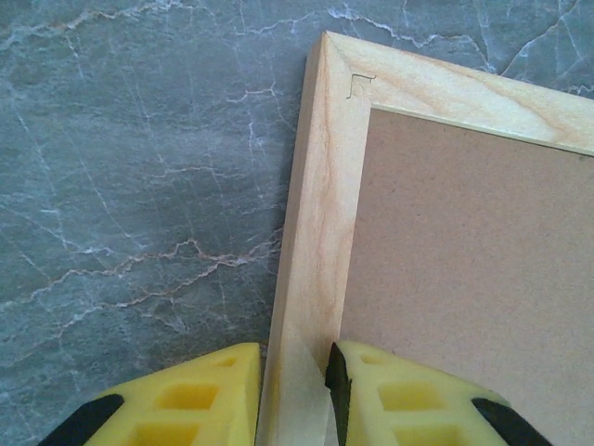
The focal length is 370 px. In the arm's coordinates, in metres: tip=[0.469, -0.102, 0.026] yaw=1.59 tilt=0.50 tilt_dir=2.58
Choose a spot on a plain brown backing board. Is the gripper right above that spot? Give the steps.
Plain brown backing board: at (471, 273)
Going straight down, the gripper lands at: (294, 355)
Gap right in the picture ≈ 0.060 m
Gap up in the picture ≈ 0.017 m
Picture right, in the arm's axes = (cos(yaw), sin(yaw)) = (cos(1.59), sin(1.59)) = (-0.019, 1.000)
Picture up, in the arm's axes = (-sin(yaw), cos(yaw)) = (-1.000, -0.019)
Move = gap right × picture right + gap up × picture up = 0.060 × (-0.019, 1.000) + 0.017 × (-1.000, -0.019) = (-0.018, 0.060) m
Target = tip + move = (0.469, -0.102) + (-0.018, 0.060) = (0.451, -0.042) m
Length of the move = √((-0.018)² + 0.060²) = 0.063 m
Lined up (within 0.02 m)? 0.063 ≥ 0.02, so no
